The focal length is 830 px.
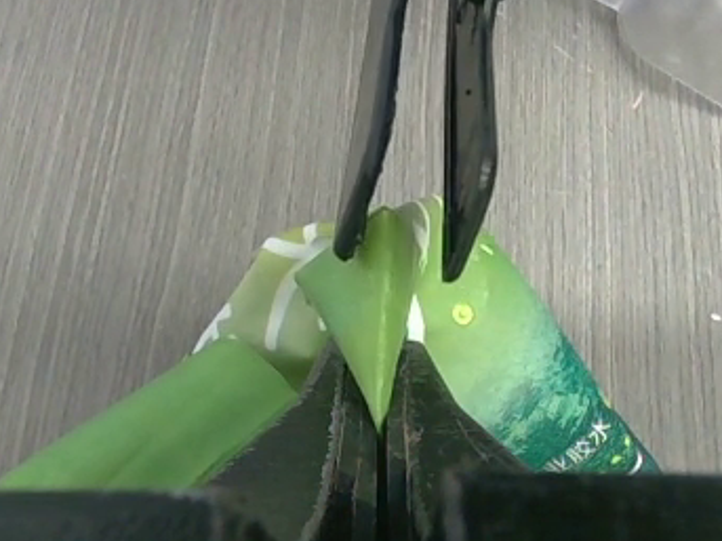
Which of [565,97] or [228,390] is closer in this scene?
[228,390]

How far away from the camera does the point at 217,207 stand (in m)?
0.336

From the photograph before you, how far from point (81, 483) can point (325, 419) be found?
59 millimetres

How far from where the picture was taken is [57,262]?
1.093 feet

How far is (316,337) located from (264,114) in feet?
0.705

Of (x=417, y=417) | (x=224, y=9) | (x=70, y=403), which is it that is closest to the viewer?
(x=417, y=417)

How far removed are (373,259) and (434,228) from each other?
0.032 meters

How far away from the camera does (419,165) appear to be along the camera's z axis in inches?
13.20

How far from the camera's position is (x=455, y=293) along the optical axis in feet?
0.519

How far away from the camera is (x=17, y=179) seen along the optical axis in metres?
0.346

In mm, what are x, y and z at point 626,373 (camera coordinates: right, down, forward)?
(98, 38, 302)

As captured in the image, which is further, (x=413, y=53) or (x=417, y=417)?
(x=413, y=53)

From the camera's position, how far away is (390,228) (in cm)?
12.8

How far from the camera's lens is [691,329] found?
30.5cm

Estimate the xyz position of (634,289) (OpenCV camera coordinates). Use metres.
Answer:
(0.105, 0.007, 0.312)

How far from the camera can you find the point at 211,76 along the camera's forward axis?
35.6cm

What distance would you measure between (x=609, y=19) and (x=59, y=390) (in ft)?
0.890

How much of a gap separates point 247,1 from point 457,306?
0.254 m

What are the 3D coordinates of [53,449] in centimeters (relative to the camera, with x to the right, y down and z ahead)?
(-5.3, 3.1, 14.5)

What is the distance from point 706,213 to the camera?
0.319 metres

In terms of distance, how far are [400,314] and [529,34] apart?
260 millimetres

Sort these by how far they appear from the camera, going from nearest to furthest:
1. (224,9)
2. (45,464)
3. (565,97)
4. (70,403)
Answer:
(45,464) → (70,403) → (565,97) → (224,9)

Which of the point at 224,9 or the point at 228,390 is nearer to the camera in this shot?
the point at 228,390
